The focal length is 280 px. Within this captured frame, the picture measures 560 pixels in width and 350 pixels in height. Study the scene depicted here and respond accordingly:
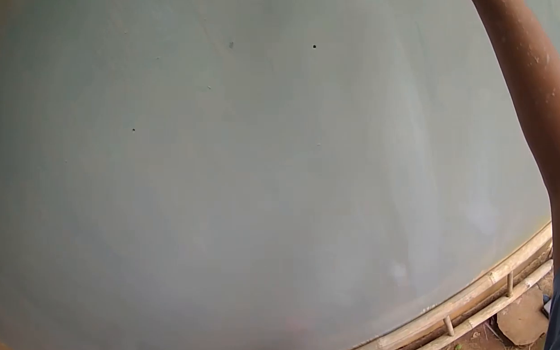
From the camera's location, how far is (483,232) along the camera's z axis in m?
0.764

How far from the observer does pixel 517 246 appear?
93.5 centimetres

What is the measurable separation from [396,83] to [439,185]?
30.8 cm

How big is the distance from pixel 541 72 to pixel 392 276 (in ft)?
2.435

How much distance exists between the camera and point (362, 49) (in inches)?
15.15

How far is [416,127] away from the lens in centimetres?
48.3

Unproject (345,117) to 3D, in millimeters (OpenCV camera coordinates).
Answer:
(107, -96, 447)

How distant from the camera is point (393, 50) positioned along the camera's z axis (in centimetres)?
39.0

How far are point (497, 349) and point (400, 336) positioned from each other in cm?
71.9

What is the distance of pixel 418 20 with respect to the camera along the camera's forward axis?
363mm

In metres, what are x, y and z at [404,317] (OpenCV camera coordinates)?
(0.505, 0.633, 0.999)

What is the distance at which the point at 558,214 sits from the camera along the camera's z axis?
16.1 centimetres

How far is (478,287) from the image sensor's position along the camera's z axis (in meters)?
0.924

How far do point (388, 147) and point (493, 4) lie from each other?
36.7 cm

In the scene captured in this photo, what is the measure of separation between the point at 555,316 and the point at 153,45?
0.580 metres

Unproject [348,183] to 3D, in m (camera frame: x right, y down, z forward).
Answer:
(0.132, 0.016, 0.525)

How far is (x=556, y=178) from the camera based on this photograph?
167mm
